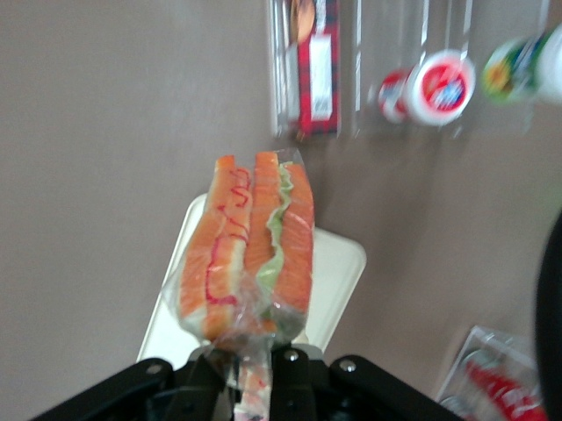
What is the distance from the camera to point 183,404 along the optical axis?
0.08 meters

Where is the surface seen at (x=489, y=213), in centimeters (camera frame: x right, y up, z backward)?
(31.2, -0.4, -51.2)

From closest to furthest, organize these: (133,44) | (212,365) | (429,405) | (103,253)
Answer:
(429,405) < (212,365) < (133,44) < (103,253)

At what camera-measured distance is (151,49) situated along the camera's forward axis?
16.02 inches

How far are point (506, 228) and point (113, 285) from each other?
595 millimetres

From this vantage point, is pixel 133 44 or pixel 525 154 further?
pixel 525 154

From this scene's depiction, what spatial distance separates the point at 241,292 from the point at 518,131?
52.8 centimetres

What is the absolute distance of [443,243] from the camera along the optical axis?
516 millimetres

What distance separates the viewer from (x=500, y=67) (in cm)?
28.8

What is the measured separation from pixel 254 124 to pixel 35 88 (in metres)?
0.27

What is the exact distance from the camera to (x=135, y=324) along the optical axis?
0.50 m

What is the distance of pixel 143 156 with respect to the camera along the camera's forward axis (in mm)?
438

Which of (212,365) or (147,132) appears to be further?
(147,132)

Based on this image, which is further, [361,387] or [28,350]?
[28,350]

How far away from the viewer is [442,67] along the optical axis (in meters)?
0.28

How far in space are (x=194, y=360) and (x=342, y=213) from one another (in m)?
0.40

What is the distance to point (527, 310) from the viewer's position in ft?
1.86

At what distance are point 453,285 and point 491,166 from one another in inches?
7.62

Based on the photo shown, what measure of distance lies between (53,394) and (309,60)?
598 millimetres

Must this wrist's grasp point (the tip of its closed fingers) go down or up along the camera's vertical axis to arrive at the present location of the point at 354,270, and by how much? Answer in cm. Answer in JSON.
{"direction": "down", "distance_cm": 3.7}

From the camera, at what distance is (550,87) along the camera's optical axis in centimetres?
24.6

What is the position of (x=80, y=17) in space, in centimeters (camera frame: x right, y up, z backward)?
(-23.8, 22.5, -39.0)

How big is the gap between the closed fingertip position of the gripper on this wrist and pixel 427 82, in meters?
0.24

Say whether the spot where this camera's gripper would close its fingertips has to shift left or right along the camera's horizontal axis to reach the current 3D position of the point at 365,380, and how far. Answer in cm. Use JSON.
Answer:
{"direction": "right", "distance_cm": 3.3}

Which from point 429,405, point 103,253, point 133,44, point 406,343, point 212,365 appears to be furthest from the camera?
point 406,343

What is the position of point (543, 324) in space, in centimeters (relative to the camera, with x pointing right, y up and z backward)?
(13.6, -6.0, -17.6)

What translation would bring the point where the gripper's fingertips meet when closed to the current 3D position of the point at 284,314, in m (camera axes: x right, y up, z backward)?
(0.009, 0.017, 0.037)
